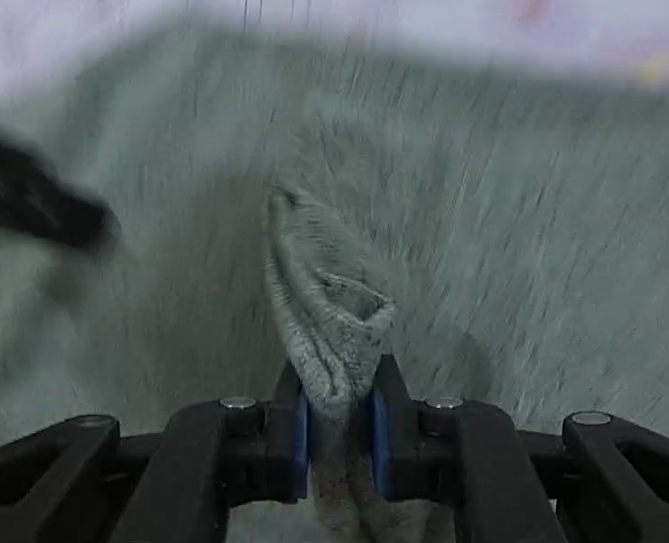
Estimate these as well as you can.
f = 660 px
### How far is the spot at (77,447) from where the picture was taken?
Roughly 8.1 cm from the viewpoint.

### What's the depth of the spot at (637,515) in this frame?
Around 6.3 cm.

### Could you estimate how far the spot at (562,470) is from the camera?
8.6 cm or so.

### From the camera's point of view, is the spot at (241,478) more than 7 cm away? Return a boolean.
true

